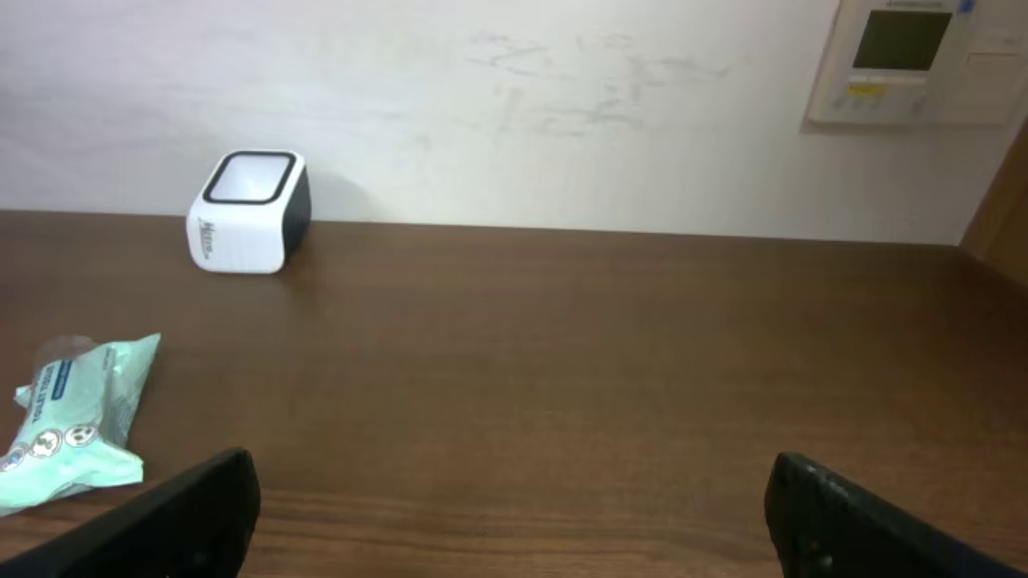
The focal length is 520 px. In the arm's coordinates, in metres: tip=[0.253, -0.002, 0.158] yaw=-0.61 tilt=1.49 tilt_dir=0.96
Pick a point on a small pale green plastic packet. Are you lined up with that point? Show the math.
Small pale green plastic packet: pixel (66, 458)
Where the gripper would land if lowered straight down: below the image
Offset right in the image ≈ -0.226 m
Offset up in the image ≈ 0.121 m
Image right, in the arm's axes = (cos(yaw), sin(yaw)) = (cos(-0.61), sin(-0.61)) = (0.820, -0.573)
Image up, in the arm's axes = (-sin(yaw), cos(yaw)) = (0.573, 0.820)
Move = offset right · image right + offset up · image up = -0.226 · (0.820, -0.573) + 0.121 · (0.573, 0.820) = (-0.116, 0.229) m
New position = tip + move = (0.253, -0.002) + (-0.116, 0.229) = (0.137, 0.227) m
Distance to move = √((-0.116)² + 0.229²) = 0.257 m
Lined up (within 0.02 m)? 0.257 ≥ 0.02, so no
